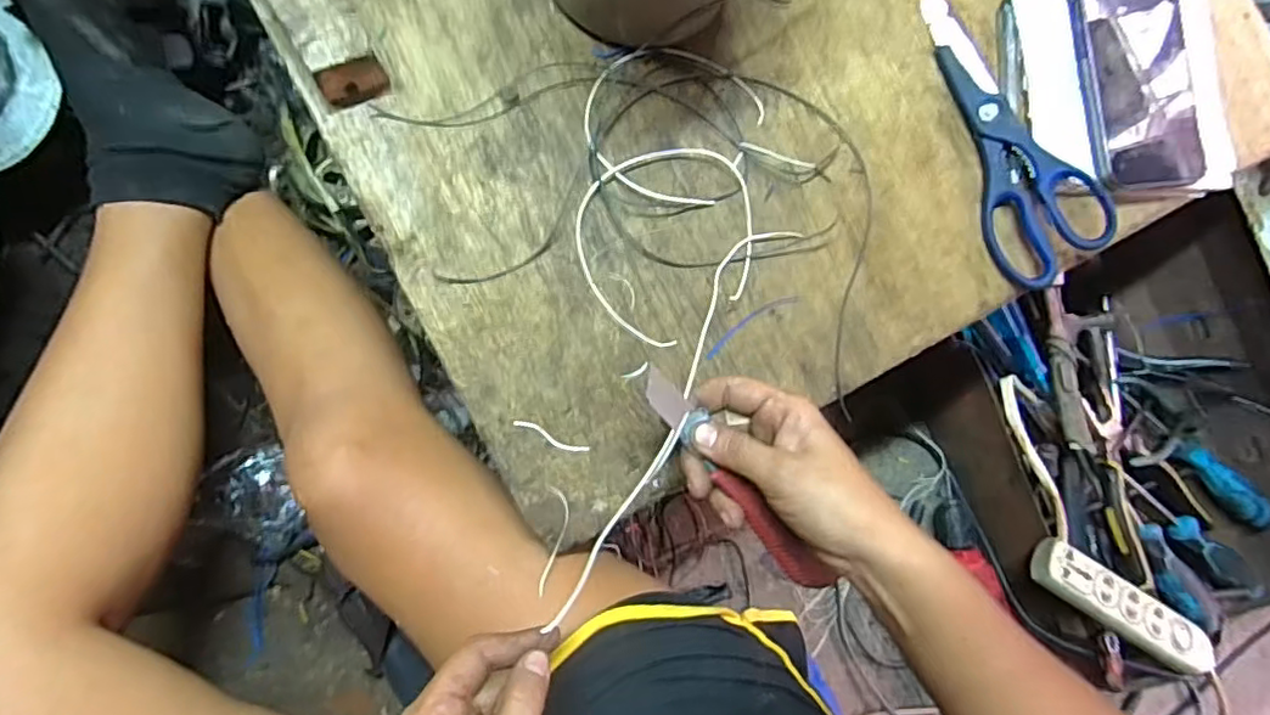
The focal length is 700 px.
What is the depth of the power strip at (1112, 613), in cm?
66.1
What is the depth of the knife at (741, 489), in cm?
39.0
